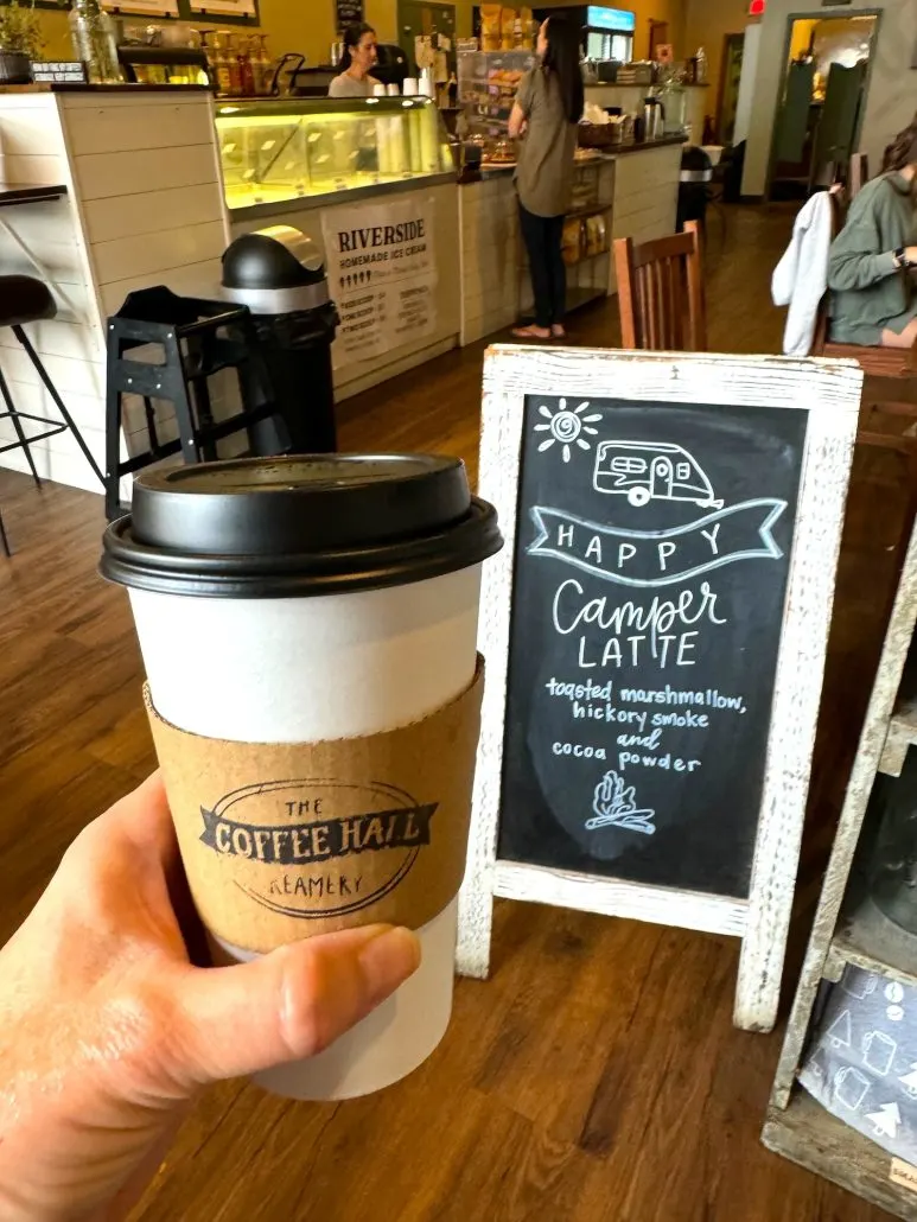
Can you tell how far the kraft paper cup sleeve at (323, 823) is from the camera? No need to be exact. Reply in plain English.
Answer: I'd estimate 29 cm.
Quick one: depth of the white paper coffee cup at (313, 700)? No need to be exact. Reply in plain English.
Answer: Close to 28 cm.
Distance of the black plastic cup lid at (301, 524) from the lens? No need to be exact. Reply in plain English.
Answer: It's roughly 26 cm from the lens.
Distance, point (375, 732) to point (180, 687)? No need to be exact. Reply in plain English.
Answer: Looks like 5 cm.
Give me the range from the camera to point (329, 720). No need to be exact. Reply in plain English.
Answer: 28 cm.
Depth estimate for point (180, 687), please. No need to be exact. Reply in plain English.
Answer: 29 cm.
